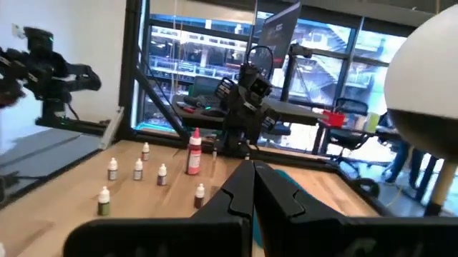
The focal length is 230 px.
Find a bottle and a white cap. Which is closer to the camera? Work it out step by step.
Bottle: pixel (195, 152), depth ≈ 58.0 cm
White cap: pixel (104, 195), depth ≈ 37.9 cm
Depths: 37.9 < 58.0
Closer: white cap
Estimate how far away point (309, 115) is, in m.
1.161
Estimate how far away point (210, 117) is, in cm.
104.6
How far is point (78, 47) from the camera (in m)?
2.576
